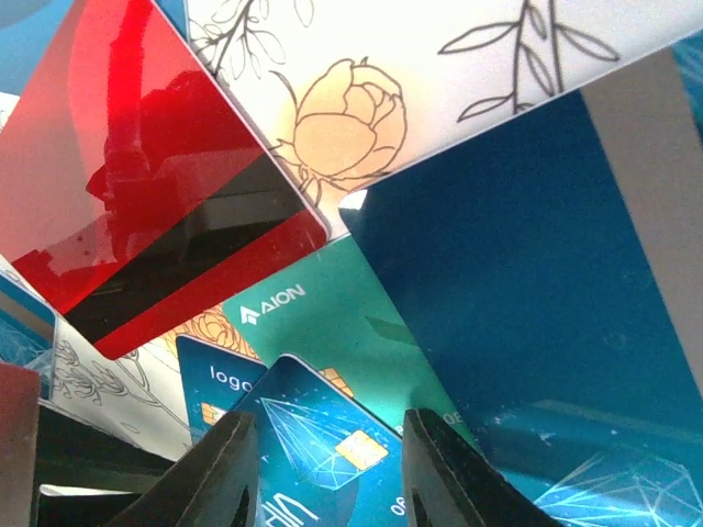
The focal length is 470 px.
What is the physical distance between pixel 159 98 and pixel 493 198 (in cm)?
5.5

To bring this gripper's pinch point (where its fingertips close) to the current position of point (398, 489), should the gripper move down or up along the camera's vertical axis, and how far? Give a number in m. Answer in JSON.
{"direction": "down", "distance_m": 0.018}

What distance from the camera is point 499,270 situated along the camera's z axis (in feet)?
0.234

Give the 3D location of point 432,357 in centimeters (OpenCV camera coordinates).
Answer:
(1.4, 1.7, 8.6)

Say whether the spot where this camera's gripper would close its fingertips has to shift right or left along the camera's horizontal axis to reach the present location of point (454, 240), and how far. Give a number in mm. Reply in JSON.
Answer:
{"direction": "right", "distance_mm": 18}

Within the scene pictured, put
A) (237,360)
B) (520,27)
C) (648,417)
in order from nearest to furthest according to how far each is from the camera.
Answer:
(520,27) < (648,417) < (237,360)

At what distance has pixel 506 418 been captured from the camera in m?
0.087

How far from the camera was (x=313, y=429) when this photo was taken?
110mm

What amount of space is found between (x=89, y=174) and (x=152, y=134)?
21 millimetres

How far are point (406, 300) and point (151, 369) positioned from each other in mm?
77

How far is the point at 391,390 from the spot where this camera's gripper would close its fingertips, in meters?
0.015

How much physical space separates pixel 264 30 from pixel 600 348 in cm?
6.7

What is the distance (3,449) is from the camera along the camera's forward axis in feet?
0.229

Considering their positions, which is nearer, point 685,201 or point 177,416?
point 685,201

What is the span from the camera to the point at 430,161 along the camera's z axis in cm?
6.7

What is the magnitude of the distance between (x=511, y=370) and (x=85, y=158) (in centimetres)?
8.8

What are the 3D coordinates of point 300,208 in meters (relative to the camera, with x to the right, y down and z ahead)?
(-0.009, -0.009, 0.078)

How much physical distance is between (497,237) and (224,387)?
0.077m

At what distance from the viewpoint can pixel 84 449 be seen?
13.9cm

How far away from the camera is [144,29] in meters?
0.070

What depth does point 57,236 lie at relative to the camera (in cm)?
10.5

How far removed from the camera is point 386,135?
0.067 m

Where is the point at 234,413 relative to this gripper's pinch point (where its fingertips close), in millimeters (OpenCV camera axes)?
(-19, -6, -6)

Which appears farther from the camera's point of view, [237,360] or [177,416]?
[177,416]

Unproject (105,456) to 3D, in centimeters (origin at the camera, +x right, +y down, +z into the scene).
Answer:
(-7.7, 6.0, 14.2)

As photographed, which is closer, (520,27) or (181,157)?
(520,27)

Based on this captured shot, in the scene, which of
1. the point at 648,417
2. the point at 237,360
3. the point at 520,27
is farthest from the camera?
the point at 237,360
